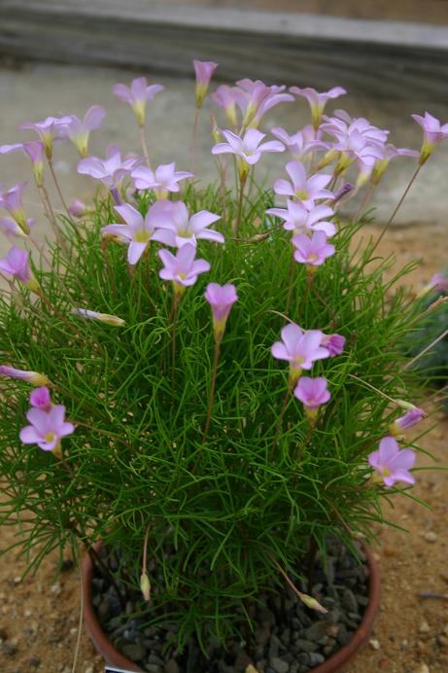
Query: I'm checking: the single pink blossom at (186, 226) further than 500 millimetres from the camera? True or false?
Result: true
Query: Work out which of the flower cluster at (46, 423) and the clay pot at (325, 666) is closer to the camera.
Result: the flower cluster
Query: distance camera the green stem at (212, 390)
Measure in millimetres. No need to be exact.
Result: 594 millimetres
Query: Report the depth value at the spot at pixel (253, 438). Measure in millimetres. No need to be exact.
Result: 639 millimetres
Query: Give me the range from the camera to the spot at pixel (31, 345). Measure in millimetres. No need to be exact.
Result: 680 millimetres
